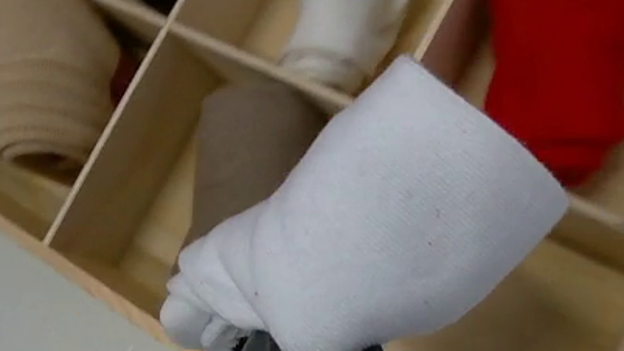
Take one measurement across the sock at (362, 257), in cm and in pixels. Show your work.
Real span ≈ 4.3 cm
Edges: (287, 179), (432, 330)
Apparent span = √((432 − 287)² + (330 − 179)²) = 209 px
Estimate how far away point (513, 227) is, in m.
0.12
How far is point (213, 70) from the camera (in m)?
0.29
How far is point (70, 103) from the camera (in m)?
0.27
